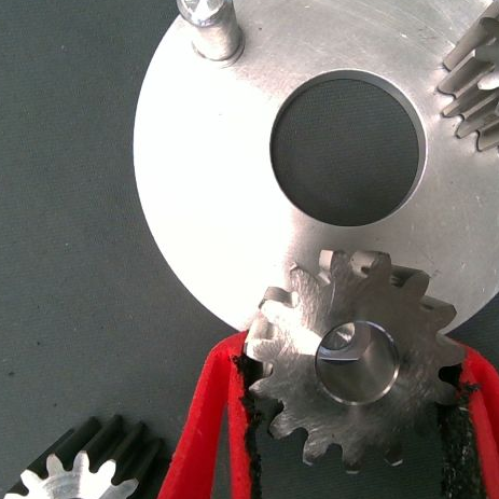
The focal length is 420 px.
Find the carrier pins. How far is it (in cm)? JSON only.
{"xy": [208, 16], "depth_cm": 10.5}
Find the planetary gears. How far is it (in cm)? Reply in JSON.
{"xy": [352, 373], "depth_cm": 8.2}
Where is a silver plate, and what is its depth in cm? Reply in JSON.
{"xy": [222, 199], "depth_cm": 13.2}
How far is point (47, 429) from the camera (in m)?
0.137
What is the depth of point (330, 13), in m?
0.131
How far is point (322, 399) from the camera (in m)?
0.077
